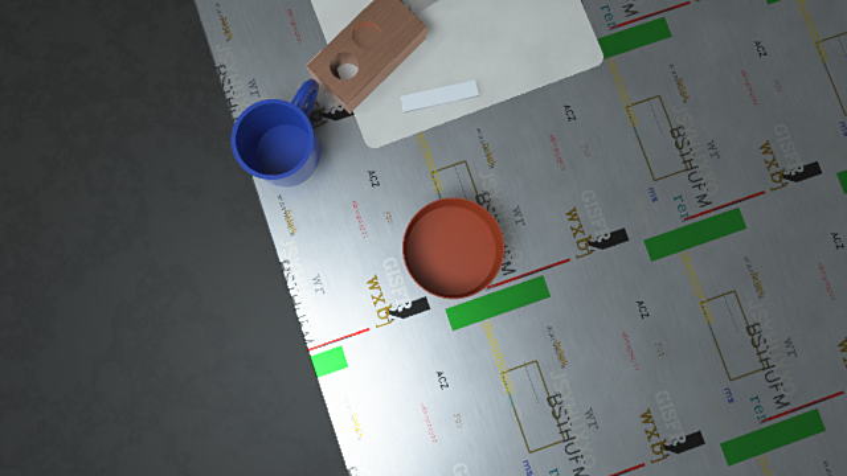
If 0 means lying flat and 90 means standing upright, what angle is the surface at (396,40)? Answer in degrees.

0°

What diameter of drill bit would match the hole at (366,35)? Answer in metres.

0.027 m

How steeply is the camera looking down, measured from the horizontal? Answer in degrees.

85°

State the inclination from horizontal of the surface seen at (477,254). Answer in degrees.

0°

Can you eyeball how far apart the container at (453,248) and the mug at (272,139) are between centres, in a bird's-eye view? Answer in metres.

0.185 m

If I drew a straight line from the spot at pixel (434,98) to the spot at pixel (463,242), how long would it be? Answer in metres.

0.144 m

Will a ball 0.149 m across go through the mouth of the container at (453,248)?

no

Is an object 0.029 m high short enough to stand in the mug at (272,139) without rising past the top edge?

yes

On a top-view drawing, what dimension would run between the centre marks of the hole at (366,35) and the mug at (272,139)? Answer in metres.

0.133 m

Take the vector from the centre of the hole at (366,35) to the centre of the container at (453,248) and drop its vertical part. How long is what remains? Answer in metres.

0.216 m

